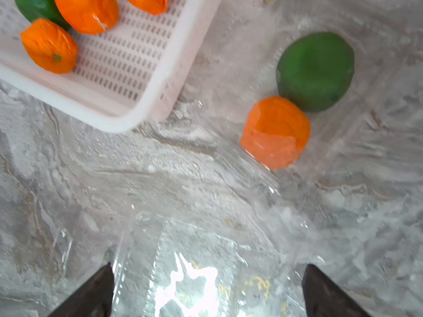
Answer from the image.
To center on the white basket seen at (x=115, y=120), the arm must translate left.
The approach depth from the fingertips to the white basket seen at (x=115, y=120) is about 109 mm.
